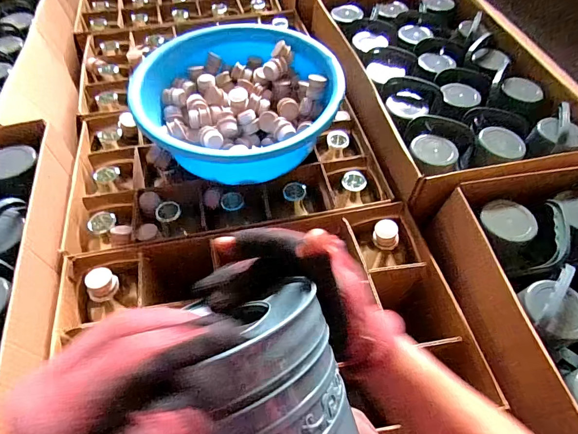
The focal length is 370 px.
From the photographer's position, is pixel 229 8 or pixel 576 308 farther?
pixel 229 8

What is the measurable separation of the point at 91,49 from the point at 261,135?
0.607 meters

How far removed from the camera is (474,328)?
57.9cm

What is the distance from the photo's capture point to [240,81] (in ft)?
2.542

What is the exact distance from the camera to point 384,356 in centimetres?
27.1

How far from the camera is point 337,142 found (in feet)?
2.551

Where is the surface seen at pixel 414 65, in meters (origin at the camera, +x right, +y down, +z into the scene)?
(0.291, -0.351, 0.871)

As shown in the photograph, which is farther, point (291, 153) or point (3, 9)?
point (3, 9)

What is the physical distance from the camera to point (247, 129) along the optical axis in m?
0.725

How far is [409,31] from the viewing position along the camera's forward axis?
2.963 ft

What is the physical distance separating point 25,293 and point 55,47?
728 millimetres

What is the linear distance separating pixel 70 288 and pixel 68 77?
0.634 m

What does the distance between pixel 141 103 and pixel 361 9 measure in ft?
2.055

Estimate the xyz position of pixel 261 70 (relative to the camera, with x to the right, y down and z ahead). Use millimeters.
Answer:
(-55, -300, 767)

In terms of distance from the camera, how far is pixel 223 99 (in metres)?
0.753

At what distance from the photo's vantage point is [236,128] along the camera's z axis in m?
0.723

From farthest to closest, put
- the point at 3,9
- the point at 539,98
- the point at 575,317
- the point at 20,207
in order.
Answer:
the point at 3,9, the point at 539,98, the point at 20,207, the point at 575,317

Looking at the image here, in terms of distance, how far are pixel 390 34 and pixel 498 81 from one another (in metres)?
0.312

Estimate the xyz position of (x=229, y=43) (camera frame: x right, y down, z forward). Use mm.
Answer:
(-123, -362, 781)

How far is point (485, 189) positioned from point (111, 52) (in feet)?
3.126

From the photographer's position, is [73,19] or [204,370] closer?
[204,370]

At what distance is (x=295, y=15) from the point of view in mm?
1055

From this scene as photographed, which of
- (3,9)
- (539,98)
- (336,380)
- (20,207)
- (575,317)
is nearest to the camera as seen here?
(336,380)
